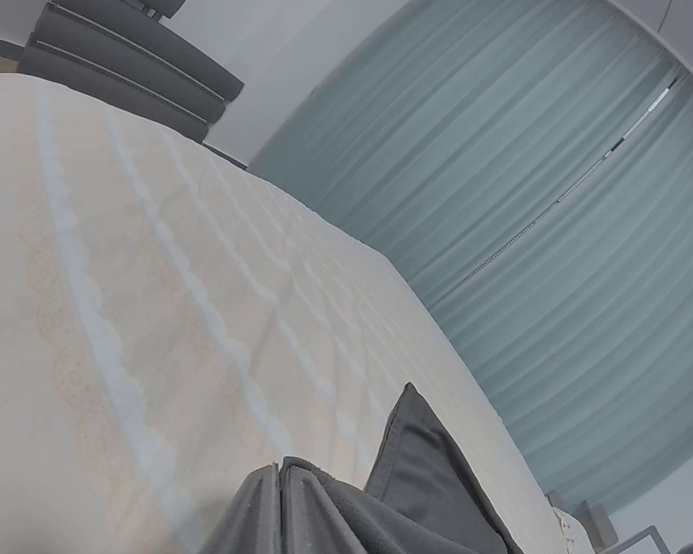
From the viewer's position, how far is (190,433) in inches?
4.30

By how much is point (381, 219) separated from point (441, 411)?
1453 millimetres

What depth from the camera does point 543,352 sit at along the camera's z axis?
1.418 m

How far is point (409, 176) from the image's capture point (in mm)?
1746

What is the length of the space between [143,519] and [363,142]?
2.037m

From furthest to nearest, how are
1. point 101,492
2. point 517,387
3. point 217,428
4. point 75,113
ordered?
1. point 517,387
2. point 75,113
3. point 217,428
4. point 101,492

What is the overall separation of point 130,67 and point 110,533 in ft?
6.135

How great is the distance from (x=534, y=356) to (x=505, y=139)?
3.793 ft

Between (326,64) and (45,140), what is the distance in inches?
87.44

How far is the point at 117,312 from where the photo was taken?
0.119m

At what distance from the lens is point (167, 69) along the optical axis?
127.4 centimetres

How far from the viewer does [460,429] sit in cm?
48.7

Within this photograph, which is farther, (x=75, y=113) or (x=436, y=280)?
(x=436, y=280)

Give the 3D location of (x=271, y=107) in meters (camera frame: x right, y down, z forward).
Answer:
(-0.472, -1.200, 1.930)

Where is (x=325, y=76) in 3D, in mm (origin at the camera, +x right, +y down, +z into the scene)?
(-95, -1440, 1964)

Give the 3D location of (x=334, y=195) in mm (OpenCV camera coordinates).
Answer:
(-64, -527, 1918)

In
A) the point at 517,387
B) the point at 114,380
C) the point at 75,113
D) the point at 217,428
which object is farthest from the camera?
the point at 517,387

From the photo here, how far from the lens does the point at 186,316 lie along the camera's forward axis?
0.518 ft

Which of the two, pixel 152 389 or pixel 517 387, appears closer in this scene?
pixel 152 389

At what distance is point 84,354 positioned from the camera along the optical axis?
92 mm

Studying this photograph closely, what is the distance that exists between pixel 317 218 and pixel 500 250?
1.197 m

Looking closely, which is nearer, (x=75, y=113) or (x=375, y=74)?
(x=75, y=113)

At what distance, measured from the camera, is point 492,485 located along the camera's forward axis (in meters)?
0.435
